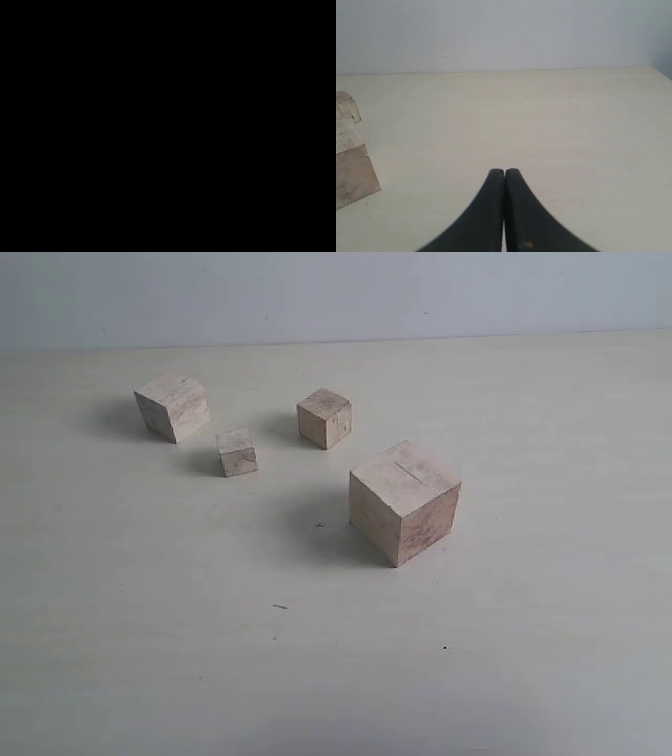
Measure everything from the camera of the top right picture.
does the gripper need to shift right to line up with the largest cube located at (349, 158)
True or false?
=> false
how far forward must the claw go to be level with the largest cube located at (349, 158)
In cm, please. Just the number.
=> 16.6
